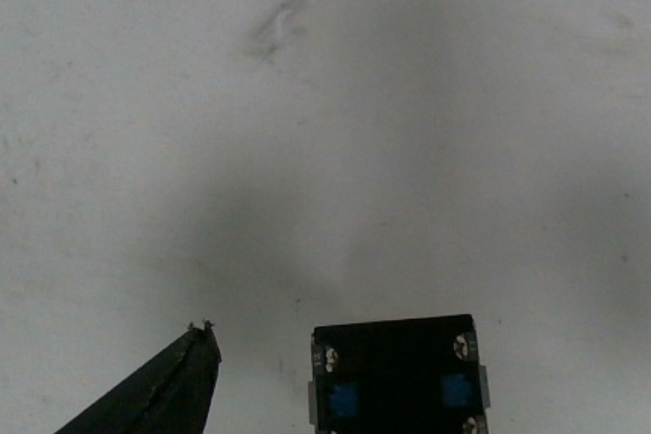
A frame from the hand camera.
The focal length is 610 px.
The TCP reaches the black relay seen at 401,396 after a tool-frame translation of 9 mm left, 21 mm down and 5 mm forward.
